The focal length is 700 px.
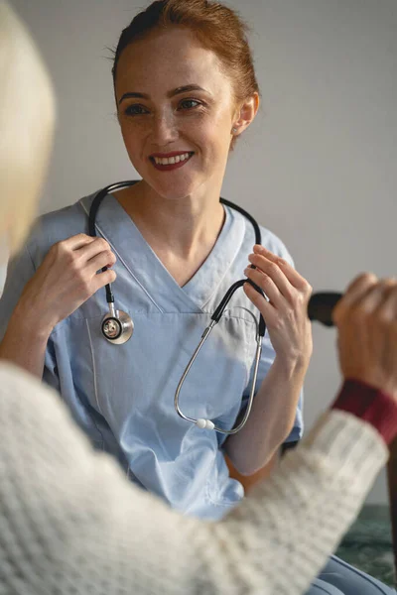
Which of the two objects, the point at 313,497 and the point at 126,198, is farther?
the point at 126,198

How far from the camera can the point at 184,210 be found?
124 centimetres

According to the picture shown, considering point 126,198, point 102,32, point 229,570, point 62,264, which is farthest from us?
point 102,32

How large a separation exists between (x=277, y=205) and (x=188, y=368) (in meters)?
0.83

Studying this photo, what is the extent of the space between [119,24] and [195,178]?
0.69 m

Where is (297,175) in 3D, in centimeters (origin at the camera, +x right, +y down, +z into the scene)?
(26, -32, 183)

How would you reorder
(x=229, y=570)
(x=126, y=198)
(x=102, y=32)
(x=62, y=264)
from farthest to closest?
(x=102, y=32) → (x=126, y=198) → (x=62, y=264) → (x=229, y=570)

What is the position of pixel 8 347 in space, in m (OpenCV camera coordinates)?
(-0.29, 0.08, 1.06)

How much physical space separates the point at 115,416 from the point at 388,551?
0.97 m

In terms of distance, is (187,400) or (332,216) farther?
(332,216)

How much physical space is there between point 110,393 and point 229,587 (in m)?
0.58

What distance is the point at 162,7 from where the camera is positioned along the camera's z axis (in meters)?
1.16

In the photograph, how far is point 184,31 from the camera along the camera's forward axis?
1.16m

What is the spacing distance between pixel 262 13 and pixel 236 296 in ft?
2.86

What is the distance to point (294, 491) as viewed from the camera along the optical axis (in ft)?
1.96

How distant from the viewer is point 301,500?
595mm

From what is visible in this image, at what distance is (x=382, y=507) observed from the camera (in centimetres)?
201

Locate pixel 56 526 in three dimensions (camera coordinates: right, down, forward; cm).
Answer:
(-11, 18, 55)

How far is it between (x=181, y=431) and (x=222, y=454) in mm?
173

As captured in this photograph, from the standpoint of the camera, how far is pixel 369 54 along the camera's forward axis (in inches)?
72.4

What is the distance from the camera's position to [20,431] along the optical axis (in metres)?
0.56

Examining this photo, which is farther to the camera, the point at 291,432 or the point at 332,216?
the point at 332,216

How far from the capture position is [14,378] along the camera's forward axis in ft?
1.89
